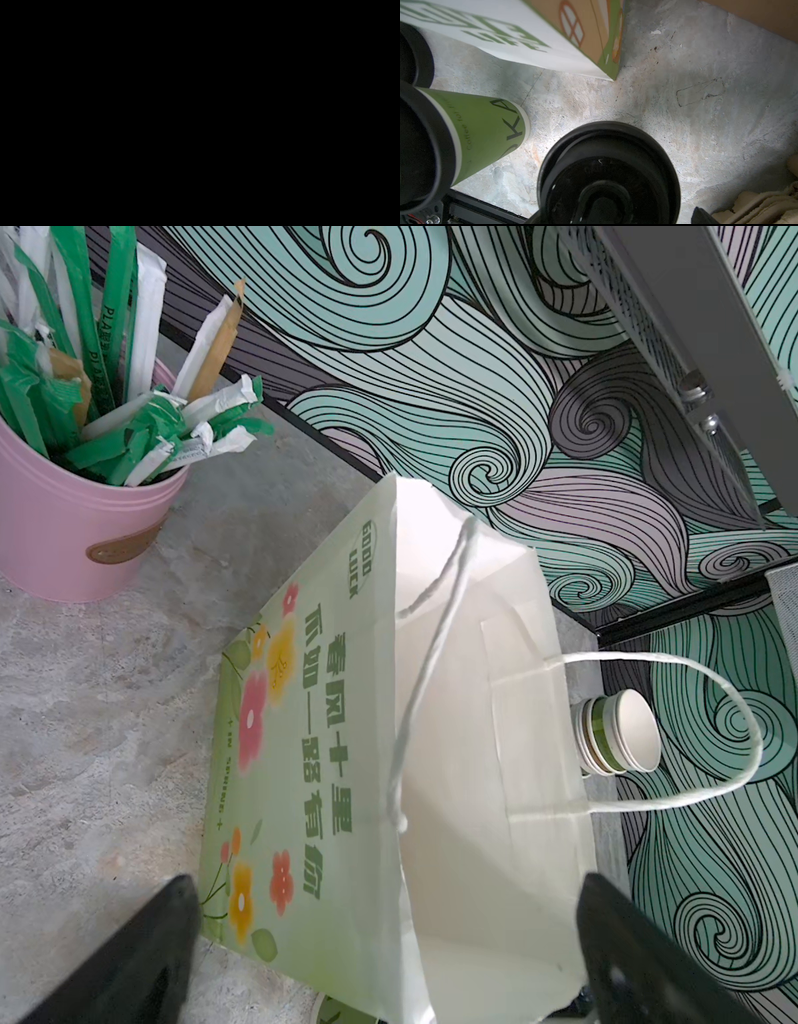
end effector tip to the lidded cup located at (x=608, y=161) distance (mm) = 41
